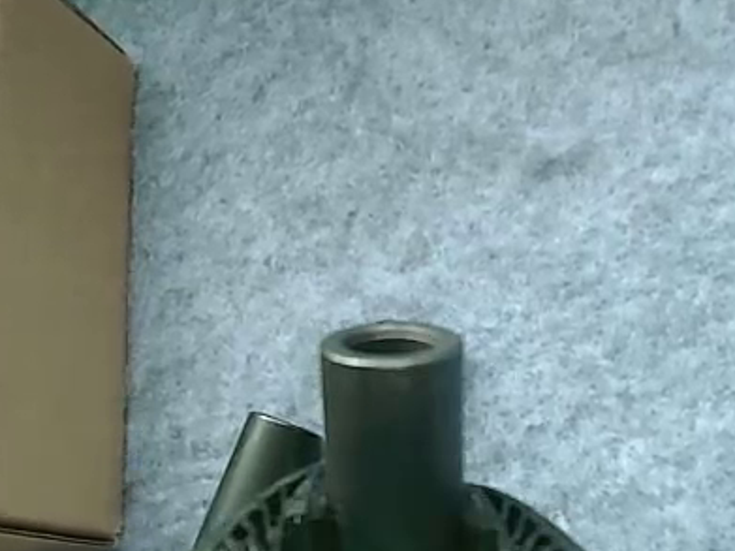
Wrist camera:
Depth of point <510, 157> from the viewer (m)?
0.206 metres

How far from the camera would you say the upright black cylindrical sleeve at <388, 420> is (m)?
0.107 metres

Depth-wise, point <566, 254> or point <136, 313>: which comes first?
point <566, 254>

